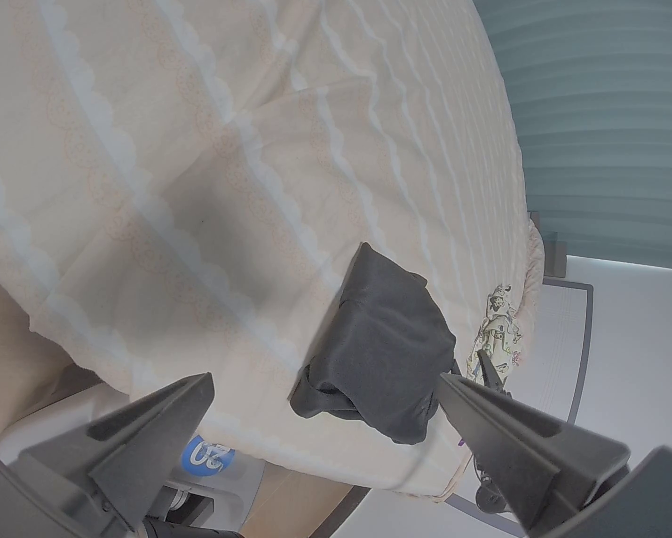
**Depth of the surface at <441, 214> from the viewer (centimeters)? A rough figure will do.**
The depth is 36cm.

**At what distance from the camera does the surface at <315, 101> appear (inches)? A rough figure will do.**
Looks like 7in.

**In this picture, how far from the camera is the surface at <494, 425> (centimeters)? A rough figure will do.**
Estimated at 6cm.

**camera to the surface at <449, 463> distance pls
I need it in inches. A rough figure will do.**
About 29in.

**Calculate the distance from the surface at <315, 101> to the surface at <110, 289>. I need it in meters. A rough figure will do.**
About 0.20m.

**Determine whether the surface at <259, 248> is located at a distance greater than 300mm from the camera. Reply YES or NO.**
NO.

